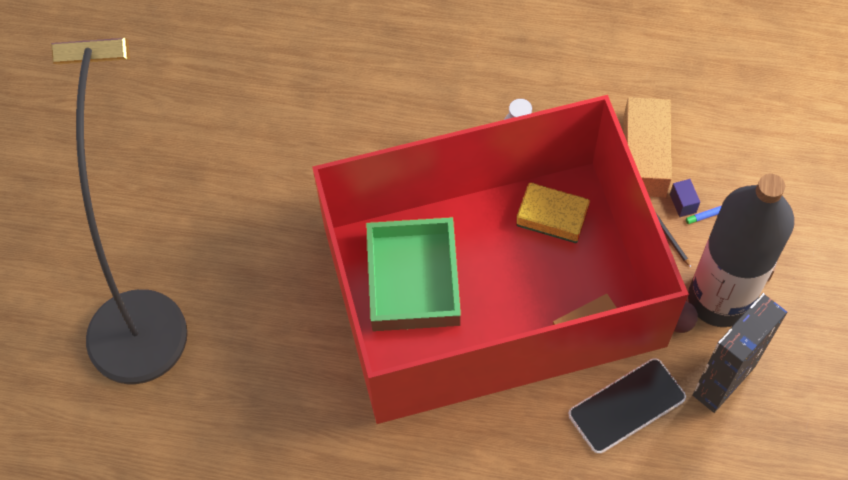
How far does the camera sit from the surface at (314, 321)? 1.70 metres
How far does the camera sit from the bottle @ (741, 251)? 1.49 metres
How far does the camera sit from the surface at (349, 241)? 1.75 metres
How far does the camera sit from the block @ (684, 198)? 1.74 metres
